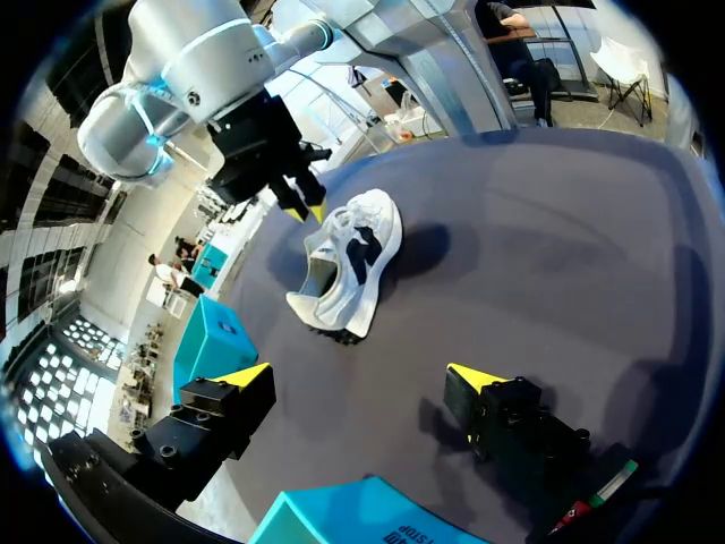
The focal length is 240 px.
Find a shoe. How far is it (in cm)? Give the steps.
Position in the image: (358, 238)
Edges: (305, 245), (381, 273)
Size in pixels = sqrt((381 - 305)^2 + (273 - 245)^2) = 81 px
Real size: about 12.9 cm
Depth = focal length * real size / size in pixels = 240 * 12.9 / 81 = 38.2 cm
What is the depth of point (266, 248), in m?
0.856
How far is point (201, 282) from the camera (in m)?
1.387
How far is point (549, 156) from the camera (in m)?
0.273
